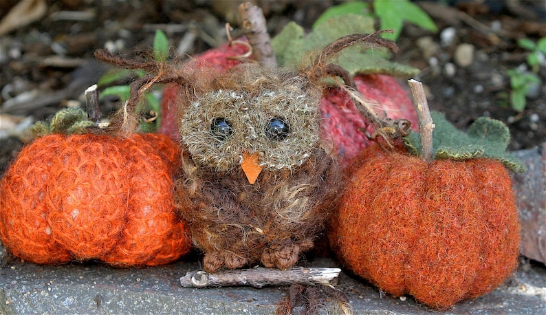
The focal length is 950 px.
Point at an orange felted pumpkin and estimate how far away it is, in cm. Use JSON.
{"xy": [431, 217], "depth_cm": 42.3}
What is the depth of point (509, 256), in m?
0.439
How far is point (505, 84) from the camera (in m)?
0.657
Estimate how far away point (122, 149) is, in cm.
44.4
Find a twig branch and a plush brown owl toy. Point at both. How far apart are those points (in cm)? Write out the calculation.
Twig branch: pixel (260, 278), depth ~ 44.2 cm
Plush brown owl toy: pixel (255, 158), depth ~ 41.5 cm
Gap in the image plane ~ 5.6 cm
Depth gap = 44.2 - 41.5 = 2.7 cm
Distance = sqrt(gap in the image plane**2 + depth gap**2) = sqrt(5.6**2 + 2.7**2) = 6.2 cm
